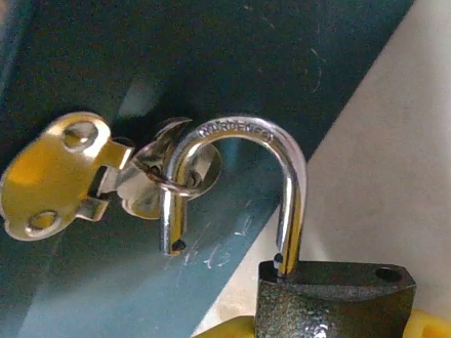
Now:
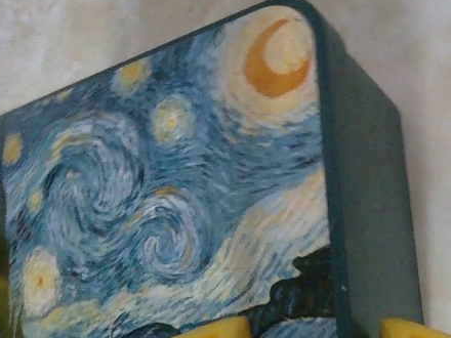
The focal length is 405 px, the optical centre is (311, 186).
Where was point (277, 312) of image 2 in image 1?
out of view
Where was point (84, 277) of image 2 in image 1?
out of view
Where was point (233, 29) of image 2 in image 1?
out of view
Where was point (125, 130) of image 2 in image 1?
out of view
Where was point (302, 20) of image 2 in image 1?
out of view
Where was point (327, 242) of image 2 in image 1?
out of view
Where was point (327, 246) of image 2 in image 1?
out of view
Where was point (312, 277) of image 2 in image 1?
out of view
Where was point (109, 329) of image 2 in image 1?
out of view
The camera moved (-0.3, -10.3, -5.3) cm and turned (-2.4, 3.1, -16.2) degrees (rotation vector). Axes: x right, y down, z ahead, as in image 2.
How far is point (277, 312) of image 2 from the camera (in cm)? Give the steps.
Same point in image 1: out of view, so can't triangulate
Depth ≈ 9.0 cm
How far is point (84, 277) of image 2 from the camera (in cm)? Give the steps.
Same point in image 1: out of view, so can't triangulate
Depth ≈ 12.4 cm
